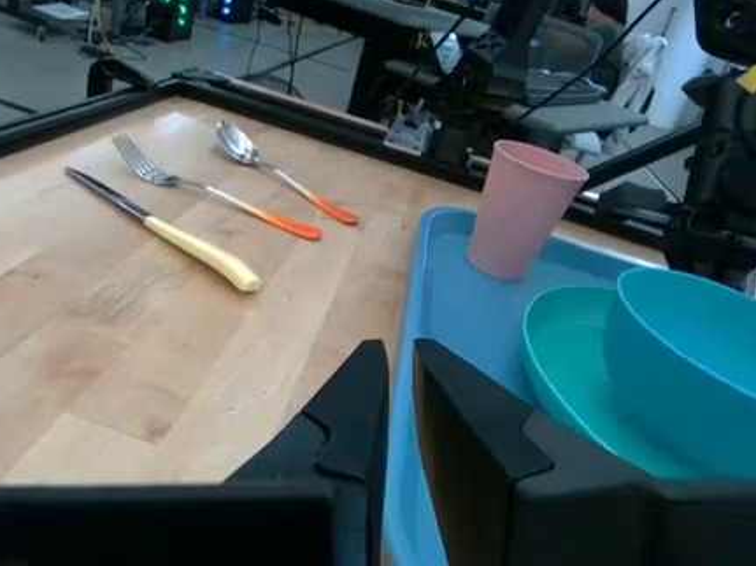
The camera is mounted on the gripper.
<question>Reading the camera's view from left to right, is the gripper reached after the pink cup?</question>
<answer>No</answer>
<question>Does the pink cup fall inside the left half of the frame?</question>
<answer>No</answer>
